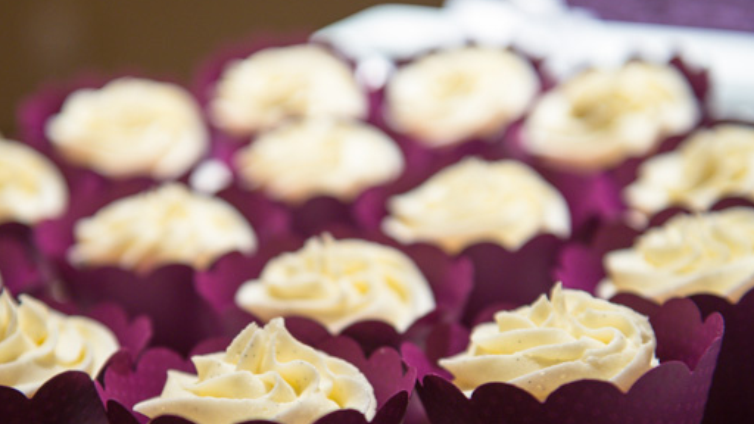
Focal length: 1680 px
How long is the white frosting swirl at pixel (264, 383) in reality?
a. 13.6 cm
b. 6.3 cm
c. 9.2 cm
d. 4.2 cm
b. 6.3 cm

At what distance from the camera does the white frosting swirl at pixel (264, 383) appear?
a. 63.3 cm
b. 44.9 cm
b. 44.9 cm

